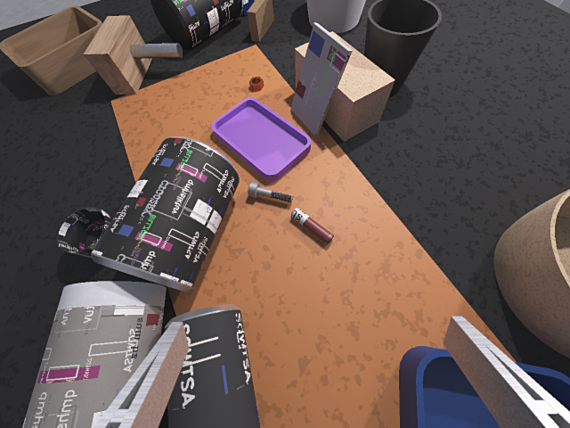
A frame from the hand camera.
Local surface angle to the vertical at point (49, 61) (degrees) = 0
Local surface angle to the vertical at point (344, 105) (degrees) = 0
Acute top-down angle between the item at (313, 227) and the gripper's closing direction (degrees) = 43
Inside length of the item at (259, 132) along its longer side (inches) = 3.9
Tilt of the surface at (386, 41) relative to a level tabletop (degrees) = 82
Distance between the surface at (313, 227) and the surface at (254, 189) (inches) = 2.7
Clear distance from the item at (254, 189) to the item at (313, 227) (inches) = 0.3
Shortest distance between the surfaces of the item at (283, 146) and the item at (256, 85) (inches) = 1.0
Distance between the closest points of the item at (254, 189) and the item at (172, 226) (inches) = 0.4
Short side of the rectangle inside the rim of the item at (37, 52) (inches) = 3.1
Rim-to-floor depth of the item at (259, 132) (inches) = 0.3
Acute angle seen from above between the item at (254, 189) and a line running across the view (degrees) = 17
